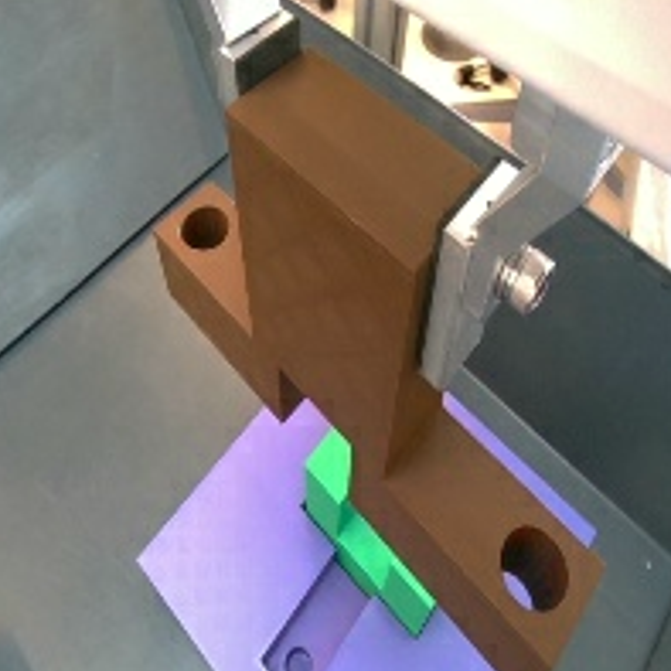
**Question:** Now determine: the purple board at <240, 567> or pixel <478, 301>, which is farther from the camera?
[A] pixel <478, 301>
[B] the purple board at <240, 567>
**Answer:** [B]

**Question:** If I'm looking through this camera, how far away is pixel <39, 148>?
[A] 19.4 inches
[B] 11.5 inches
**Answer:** [A]

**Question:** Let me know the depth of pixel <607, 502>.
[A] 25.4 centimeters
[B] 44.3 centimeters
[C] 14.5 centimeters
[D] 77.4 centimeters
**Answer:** [B]

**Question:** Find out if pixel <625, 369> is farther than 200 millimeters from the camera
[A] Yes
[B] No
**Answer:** [A]

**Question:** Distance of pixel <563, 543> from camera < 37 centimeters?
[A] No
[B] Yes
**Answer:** [B]

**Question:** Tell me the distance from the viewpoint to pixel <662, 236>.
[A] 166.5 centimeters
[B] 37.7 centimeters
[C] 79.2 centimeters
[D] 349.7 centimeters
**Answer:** [B]

